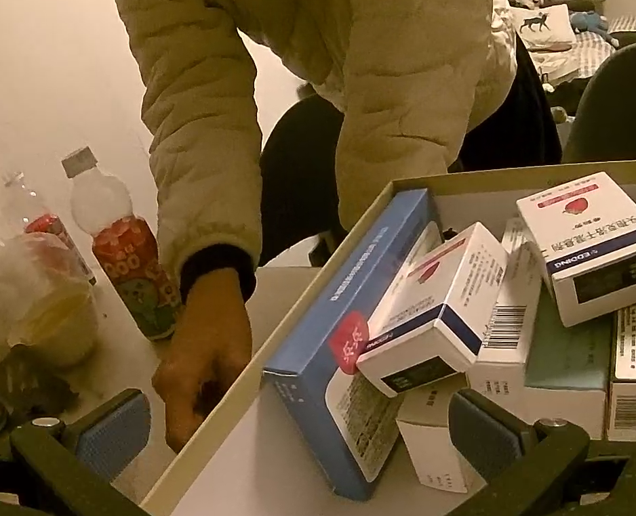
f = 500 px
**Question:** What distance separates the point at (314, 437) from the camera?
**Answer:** 24.6 cm.

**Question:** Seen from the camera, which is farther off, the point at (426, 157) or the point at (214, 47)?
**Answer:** The point at (214, 47).

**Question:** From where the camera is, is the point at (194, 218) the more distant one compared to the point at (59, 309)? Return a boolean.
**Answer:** False

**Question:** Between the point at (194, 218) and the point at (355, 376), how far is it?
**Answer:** 20.9 cm.

